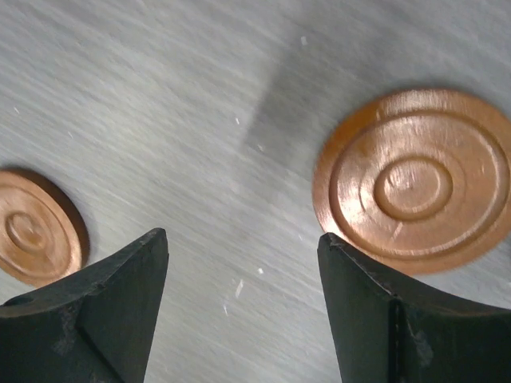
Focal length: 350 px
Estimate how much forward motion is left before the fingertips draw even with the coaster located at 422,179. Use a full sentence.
Measured along the approach axis, the fingertips are short of the coaster located at 422,179 by 4.5 centimeters.
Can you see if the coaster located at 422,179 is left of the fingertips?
no
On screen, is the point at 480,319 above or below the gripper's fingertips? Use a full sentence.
In the 2D image, the point at 480,319 is below the gripper's fingertips.
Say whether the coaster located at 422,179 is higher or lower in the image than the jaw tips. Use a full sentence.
The coaster located at 422,179 is higher in the image.
